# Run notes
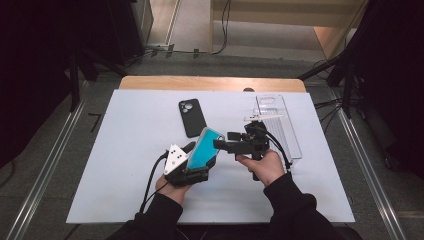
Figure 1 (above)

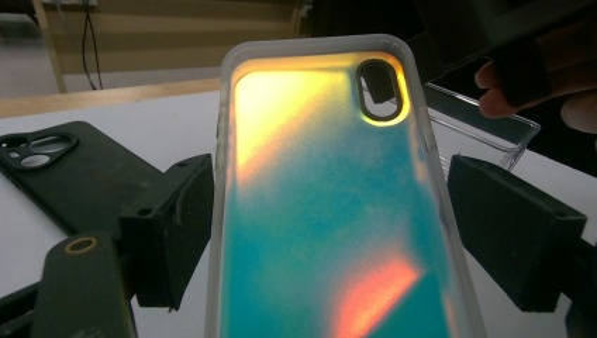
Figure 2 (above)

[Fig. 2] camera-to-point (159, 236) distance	7 cm.
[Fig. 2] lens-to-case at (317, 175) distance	9 cm.
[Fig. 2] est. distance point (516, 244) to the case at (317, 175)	5 cm.
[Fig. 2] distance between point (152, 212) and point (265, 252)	3 cm.
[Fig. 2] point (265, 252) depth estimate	8 cm.
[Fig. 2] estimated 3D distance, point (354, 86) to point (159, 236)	7 cm.
